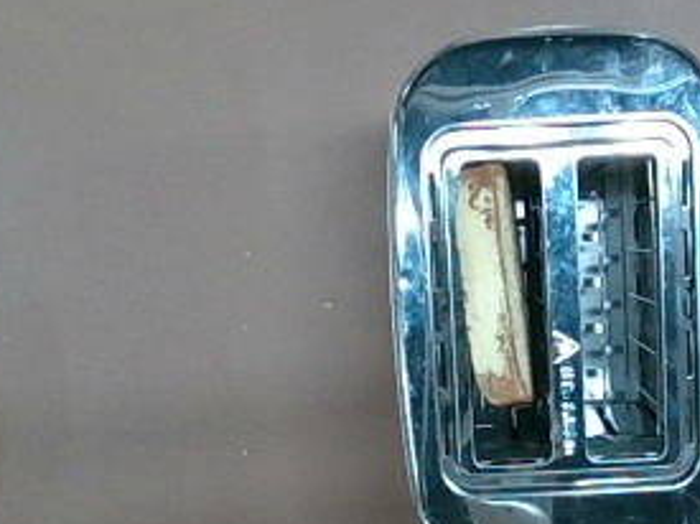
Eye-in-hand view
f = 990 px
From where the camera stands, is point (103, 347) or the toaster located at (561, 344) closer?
toaster located at (561, 344)

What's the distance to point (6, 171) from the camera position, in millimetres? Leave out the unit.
666

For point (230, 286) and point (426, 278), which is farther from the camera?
point (230, 286)

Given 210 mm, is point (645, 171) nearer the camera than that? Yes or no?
no

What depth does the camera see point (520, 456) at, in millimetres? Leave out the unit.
449

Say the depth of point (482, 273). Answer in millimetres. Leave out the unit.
400

